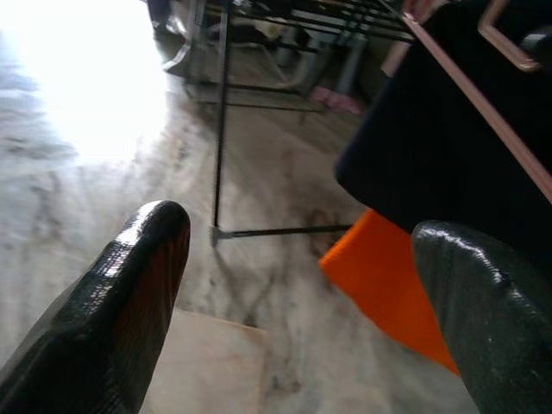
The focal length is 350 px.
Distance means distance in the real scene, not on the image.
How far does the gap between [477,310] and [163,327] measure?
0.07 m

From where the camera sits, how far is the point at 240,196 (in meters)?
1.05

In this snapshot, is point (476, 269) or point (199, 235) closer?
point (476, 269)

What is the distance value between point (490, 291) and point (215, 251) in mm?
856

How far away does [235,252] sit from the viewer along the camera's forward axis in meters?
0.91

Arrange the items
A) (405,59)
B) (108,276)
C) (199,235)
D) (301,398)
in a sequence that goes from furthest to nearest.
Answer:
(199,235)
(301,398)
(405,59)
(108,276)

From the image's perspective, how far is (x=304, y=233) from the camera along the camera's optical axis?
1015 millimetres

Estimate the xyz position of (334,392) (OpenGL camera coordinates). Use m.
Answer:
(0.120, -0.403, -0.755)

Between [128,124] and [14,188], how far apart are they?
386 mm

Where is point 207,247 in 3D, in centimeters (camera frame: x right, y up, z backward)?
(-18.4, -10.5, -89.8)

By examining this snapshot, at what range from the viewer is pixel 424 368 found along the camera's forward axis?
85.5cm

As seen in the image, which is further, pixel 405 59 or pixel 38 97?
pixel 38 97

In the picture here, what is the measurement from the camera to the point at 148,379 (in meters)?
0.08

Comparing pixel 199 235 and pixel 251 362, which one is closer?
pixel 251 362

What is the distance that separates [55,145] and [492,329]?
3.810 feet

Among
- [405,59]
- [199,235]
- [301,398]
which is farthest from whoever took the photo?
[199,235]

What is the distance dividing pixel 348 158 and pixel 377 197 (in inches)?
2.89

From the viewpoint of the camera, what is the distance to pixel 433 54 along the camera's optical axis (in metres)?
0.38

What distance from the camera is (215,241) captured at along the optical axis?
895 millimetres

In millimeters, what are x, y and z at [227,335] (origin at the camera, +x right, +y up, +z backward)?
(-114, -284, -769)

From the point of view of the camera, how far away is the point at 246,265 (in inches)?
35.13

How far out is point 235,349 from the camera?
0.75m

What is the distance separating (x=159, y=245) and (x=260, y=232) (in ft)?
2.79
